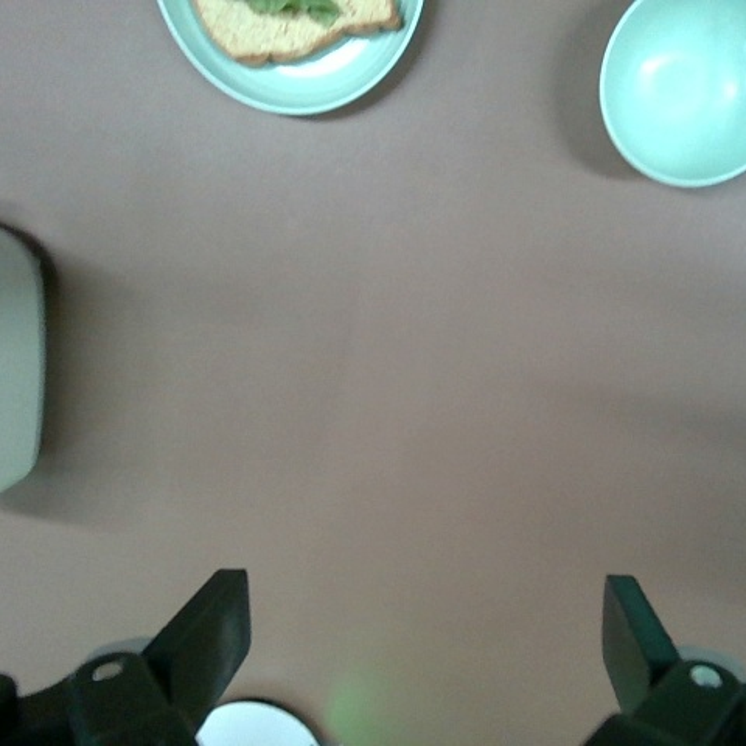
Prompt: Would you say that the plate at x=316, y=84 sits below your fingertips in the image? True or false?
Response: false

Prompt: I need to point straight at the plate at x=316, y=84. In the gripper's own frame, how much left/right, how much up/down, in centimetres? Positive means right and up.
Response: -10.4, 26.1

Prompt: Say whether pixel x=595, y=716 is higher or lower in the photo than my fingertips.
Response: lower

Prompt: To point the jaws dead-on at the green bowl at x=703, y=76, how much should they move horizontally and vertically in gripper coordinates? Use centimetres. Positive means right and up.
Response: 18.6, 26.0

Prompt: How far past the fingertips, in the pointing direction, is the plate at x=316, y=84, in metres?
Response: 0.318

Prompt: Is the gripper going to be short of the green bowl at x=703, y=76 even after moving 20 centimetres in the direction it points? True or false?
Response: true

